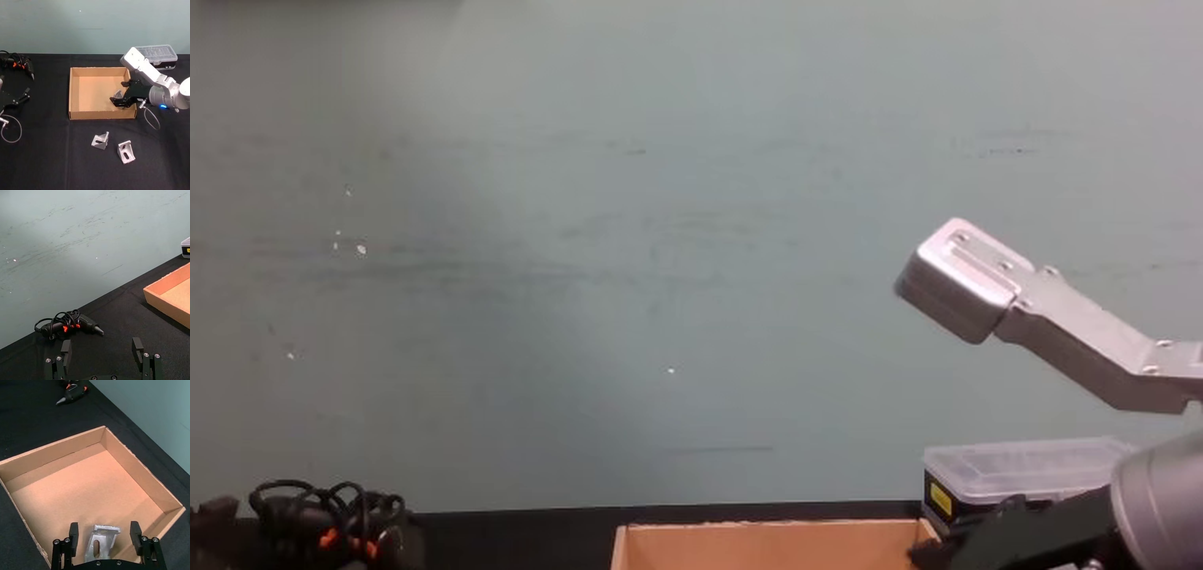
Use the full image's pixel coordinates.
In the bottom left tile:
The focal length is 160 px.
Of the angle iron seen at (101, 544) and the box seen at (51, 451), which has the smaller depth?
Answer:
the angle iron
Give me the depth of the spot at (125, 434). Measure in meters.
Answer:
0.366 m
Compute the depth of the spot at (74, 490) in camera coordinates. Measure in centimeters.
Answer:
24.9 cm
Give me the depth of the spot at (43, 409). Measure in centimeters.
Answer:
33.9 cm
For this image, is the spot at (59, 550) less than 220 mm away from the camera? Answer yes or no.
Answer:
yes
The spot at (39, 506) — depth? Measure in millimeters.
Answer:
221 mm
